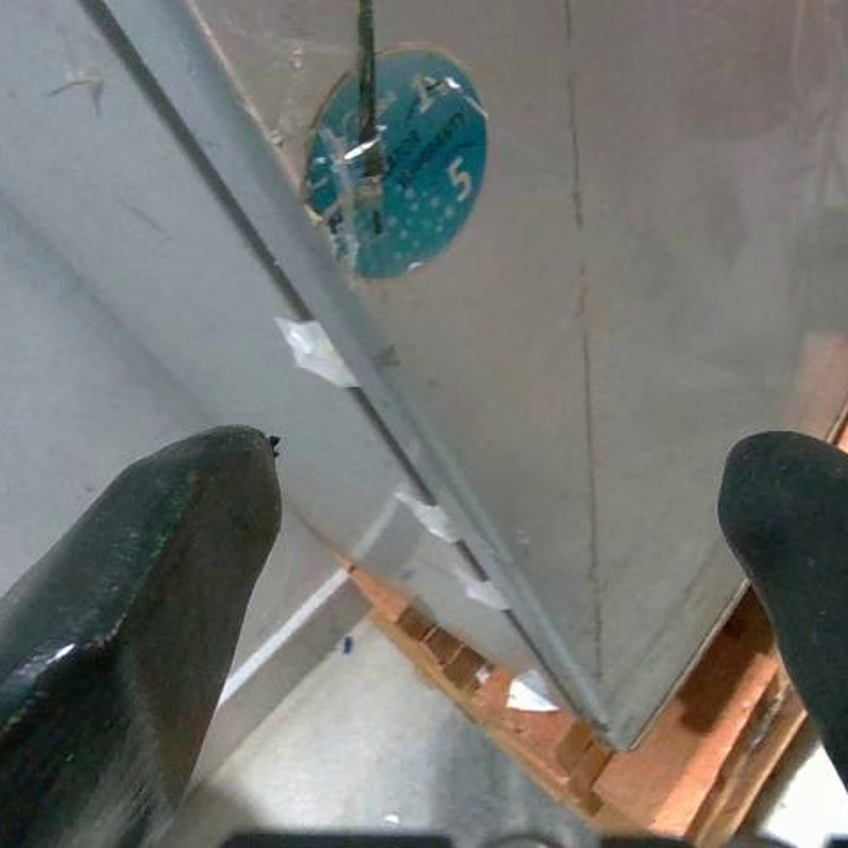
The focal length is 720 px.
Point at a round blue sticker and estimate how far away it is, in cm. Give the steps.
Position in the image: (393, 195)
Edges: (350, 76), (448, 244)
Span in the image = sqrt((448 - 350)**2 + (244 - 76)**2) = 194 px
Real span ~ 6.6 cm
Distance = focal length * real span / span in the image = 720 * 6.6 / 194 = 24.5 cm
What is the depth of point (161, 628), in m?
0.065
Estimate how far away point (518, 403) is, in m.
0.325
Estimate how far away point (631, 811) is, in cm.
65.7
